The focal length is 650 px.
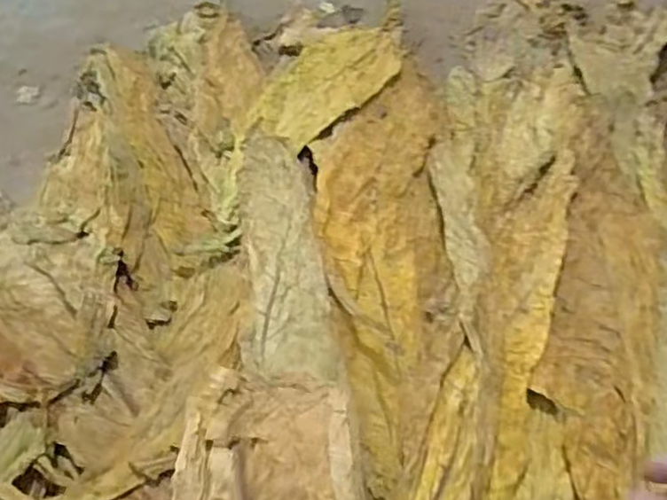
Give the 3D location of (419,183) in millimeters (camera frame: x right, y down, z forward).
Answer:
(90, -70, 672)

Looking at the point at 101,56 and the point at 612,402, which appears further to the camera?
the point at 101,56

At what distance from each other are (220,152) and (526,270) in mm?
342

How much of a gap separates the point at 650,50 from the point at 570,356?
14.78 inches

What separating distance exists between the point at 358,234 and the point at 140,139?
0.255 meters

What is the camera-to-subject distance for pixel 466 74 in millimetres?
785

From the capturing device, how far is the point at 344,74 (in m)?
0.769

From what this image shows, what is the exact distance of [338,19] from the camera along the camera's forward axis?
84.0 centimetres

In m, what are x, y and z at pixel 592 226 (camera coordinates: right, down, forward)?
(0.259, -0.024, 0.648)

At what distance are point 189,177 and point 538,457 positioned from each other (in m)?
0.440

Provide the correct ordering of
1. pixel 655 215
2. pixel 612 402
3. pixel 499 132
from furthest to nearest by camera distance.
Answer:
pixel 499 132
pixel 655 215
pixel 612 402

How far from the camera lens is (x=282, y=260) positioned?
1.998 feet

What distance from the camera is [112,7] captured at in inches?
34.83

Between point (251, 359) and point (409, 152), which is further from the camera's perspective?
point (409, 152)

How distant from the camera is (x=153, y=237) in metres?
0.651

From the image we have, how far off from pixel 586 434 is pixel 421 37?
0.521m

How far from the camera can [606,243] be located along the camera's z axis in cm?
63.1

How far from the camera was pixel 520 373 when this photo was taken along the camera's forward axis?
0.568 meters

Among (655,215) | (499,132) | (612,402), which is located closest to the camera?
(612,402)

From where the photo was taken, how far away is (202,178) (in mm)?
689

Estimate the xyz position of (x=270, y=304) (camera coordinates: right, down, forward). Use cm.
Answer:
(-5.8, 5.0, 59.2)

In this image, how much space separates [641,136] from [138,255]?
0.541 meters
